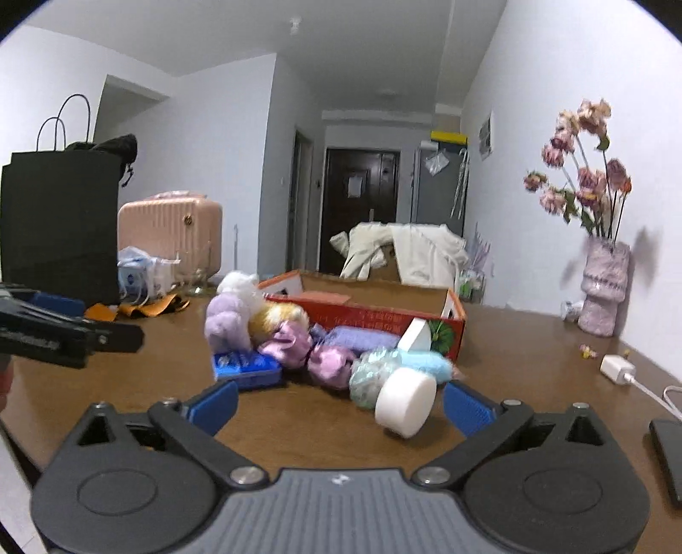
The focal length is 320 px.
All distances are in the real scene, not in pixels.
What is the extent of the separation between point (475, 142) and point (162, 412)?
10.120ft

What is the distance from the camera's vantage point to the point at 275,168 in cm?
303.5

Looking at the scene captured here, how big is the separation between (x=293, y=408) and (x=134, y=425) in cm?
24.2

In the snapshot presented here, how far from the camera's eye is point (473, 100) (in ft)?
7.891

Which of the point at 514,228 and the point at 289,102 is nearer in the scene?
the point at 514,228

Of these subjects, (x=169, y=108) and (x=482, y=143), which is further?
(x=169, y=108)

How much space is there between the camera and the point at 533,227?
1.247m

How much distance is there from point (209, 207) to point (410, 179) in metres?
4.325

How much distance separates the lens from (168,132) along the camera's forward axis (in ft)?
9.133

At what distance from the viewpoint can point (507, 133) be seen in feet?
5.054

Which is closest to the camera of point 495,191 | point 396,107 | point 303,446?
point 303,446

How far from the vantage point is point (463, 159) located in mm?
2767

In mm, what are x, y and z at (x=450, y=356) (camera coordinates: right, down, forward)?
(149, 67, 418)

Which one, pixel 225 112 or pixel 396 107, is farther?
pixel 396 107

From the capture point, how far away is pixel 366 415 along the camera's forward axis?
0.303 meters

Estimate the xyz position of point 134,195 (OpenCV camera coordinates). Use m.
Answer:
(-2.498, -1.351, 3.033)

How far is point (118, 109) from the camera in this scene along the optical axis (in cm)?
278.6

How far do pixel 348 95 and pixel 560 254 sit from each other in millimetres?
3778

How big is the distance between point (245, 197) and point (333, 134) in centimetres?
252.9

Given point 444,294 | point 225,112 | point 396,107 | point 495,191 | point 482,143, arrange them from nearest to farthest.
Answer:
point 444,294 → point 495,191 → point 482,143 → point 225,112 → point 396,107

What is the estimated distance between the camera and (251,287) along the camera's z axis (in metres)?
0.376

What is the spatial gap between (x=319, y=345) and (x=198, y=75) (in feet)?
12.404

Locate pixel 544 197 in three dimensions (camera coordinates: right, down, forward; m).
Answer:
(0.507, -0.277, 0.645)
